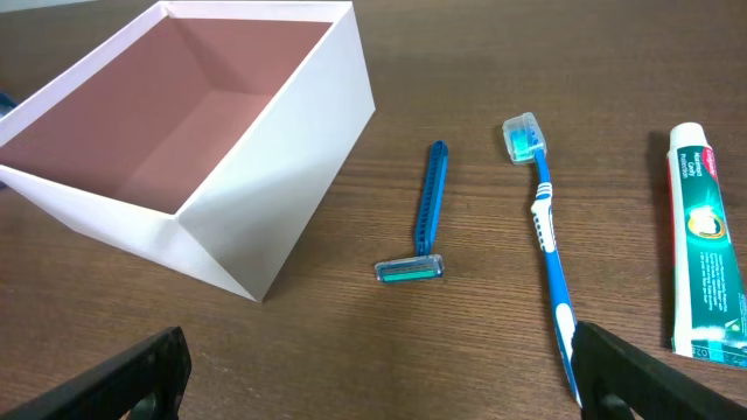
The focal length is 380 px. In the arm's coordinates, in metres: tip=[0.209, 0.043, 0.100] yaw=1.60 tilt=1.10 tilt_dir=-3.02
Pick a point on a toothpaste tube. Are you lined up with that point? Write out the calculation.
Toothpaste tube: pixel (703, 250)
Where the gripper would land, going straight down: below the picture
Gap right in the picture: about 0.151 m
Gap up in the picture: about 0.070 m
Picture right, in the arm's axes = (cos(yaw), sin(yaw)) = (cos(1.60), sin(1.60)) = (-0.029, 1.000)
Picture up, in the arm's axes = (-sin(yaw), cos(yaw)) = (-1.000, -0.029)
Move = gap right * picture right + gap up * picture up = 0.151 * (-0.029, 1.000) + 0.070 * (-1.000, -0.029) = (-0.074, 0.149) m
Goal = tip + move = (0.209, 0.043) + (-0.074, 0.149) = (0.135, 0.192) m
Length of the move = sqrt((-0.074)^2 + 0.149^2) = 0.166 m
Lined up (within 0.02 m)? 0.166 >= 0.02, so no
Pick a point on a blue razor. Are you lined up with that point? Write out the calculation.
Blue razor: pixel (426, 216)
Where the gripper would land, going straight down: below the picture
Gap right in the picture: about 0.016 m
Gap up in the picture: about 0.117 m
Picture right, in the arm's axes = (cos(yaw), sin(yaw)) = (cos(1.60), sin(1.60)) = (-0.029, 1.000)
Picture up, in the arm's axes = (-sin(yaw), cos(yaw)) = (-1.000, -0.029)
Move = gap right * picture right + gap up * picture up = 0.016 * (-0.029, 1.000) + 0.117 * (-1.000, -0.029) = (-0.117, 0.013) m
Goal = tip + move = (0.209, 0.043) + (-0.117, 0.013) = (0.092, 0.056) m
Length of the move = sqrt((-0.117)^2 + 0.013^2) = 0.118 m
Lined up (within 0.02 m)? 0.118 >= 0.02, so no
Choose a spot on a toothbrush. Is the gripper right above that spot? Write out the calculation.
Toothbrush: pixel (547, 235)
Where the gripper would land, going straight down: below the picture
Gap right in the picture: about 0.084 m
Gap up in the picture: about 0.091 m
Picture right, in the arm's axes = (cos(yaw), sin(yaw)) = (cos(1.60), sin(1.60)) = (-0.029, 1.000)
Picture up, in the arm's axes = (-sin(yaw), cos(yaw)) = (-1.000, -0.029)
Move = gap right * picture right + gap up * picture up = 0.084 * (-0.029, 1.000) + 0.091 * (-1.000, -0.029) = (-0.093, 0.081) m
Goal = tip + move = (0.209, 0.043) + (-0.093, 0.081) = (0.116, 0.124) m
Length of the move = sqrt((-0.093)^2 + 0.081^2) = 0.123 m
Lined up (within 0.02 m)? 0.123 >= 0.02, so no
